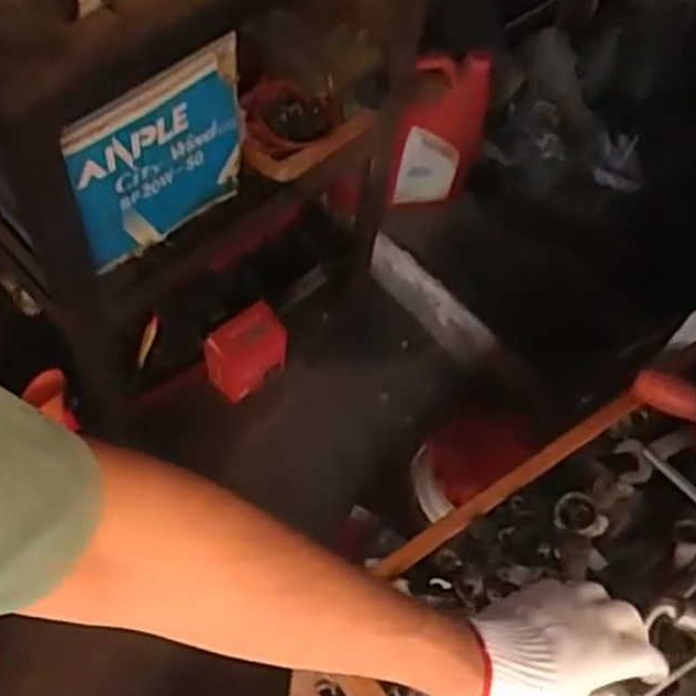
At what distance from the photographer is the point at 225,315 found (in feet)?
5.256

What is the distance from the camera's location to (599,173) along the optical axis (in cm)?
192.8

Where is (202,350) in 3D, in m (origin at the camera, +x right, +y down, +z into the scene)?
(-0.267, 0.008, 1.566)

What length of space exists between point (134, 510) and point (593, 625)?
324 mm

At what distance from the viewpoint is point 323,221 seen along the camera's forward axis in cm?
164.0

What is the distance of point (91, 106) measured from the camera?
925 mm

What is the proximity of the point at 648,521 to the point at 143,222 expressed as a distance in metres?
0.761

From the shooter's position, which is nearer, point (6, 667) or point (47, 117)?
point (47, 117)

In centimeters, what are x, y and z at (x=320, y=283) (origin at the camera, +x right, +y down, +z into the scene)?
(-5.6, -11.7, 167.1)

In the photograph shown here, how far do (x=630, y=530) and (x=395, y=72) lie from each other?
0.894 m

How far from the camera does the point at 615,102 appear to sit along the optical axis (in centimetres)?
195.2

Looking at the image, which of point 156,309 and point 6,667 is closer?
point 6,667

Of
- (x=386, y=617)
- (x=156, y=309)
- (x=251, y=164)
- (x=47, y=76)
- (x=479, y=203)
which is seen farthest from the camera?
(x=479, y=203)

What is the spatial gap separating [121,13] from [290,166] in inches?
16.85

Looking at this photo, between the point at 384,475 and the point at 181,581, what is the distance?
119.9 centimetres

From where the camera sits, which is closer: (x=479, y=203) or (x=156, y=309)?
(x=156, y=309)

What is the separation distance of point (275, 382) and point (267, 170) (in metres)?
0.497

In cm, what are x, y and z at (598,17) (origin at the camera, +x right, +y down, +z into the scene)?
(52.9, -69.3, 199.1)

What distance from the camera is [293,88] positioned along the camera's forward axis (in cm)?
128.8

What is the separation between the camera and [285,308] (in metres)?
1.678

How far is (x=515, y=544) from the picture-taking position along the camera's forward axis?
0.688m

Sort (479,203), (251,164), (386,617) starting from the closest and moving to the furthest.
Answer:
(386,617) → (251,164) → (479,203)

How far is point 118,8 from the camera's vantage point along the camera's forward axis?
853 mm
